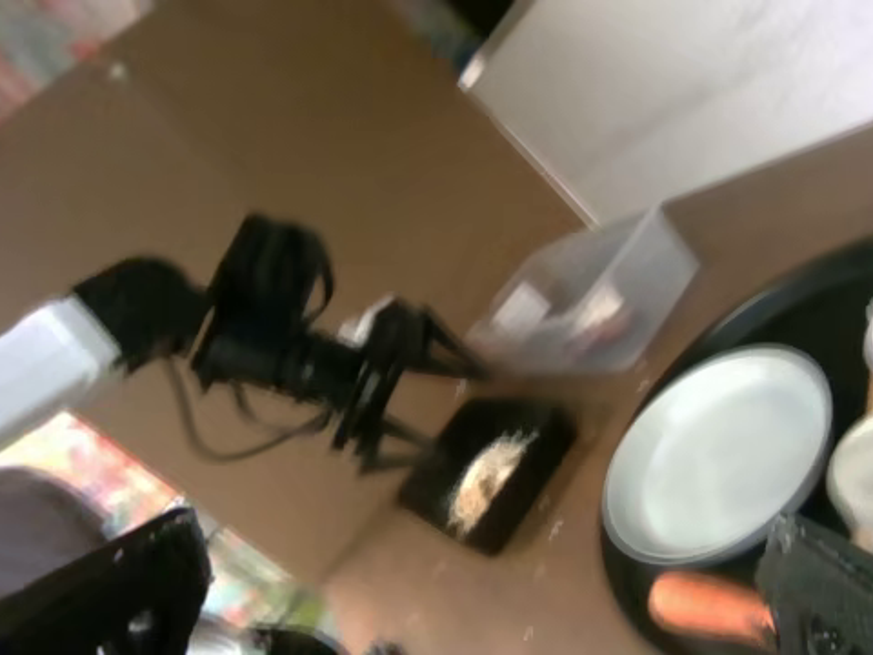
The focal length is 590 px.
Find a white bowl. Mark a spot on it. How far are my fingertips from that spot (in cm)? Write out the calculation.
Where the fingertips would meet: pixel (482, 542), depth ≈ 9.5 cm
White bowl: pixel (717, 463), depth ≈ 43.6 cm
Ahead = object depth − fingertip depth = 43.6 − 9.5 = 34.1 cm
Right of the fingertips ≈ 17.3 cm
Down from the fingertips ≈ 6.7 cm
Distance = √(ahead² + right² + down²) = √(34.1² + 17.3² + 6.7²) = 38.8 cm
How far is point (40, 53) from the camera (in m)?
0.945
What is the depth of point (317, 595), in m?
0.865
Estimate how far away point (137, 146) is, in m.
0.907
